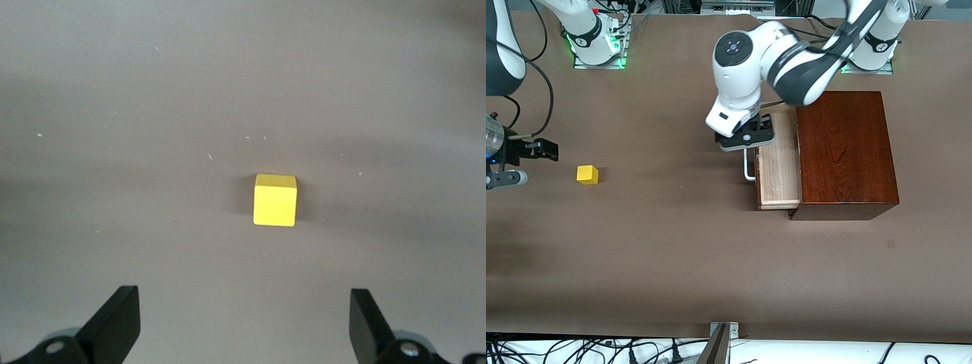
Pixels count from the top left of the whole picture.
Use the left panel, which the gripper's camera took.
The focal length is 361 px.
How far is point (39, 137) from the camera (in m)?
0.456
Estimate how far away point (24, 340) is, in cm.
55.0
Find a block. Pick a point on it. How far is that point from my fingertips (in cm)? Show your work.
Where the fingertips would meet: at (248, 297), depth ≈ 16.4 cm
Block: at (274, 200), depth ≈ 42.6 cm
Forward = object depth - fingertip depth = 42.6 - 16.4 = 26.2 cm
Right of the fingertips ≈ 1.4 cm
Down from the fingertips ≈ -1.9 cm
Total distance = sqrt(forward^2 + right^2 + down^2) = sqrt(26.2^2 + 1.4^2 + (-1.9)^2) = 26.3 cm
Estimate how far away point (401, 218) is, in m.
0.481
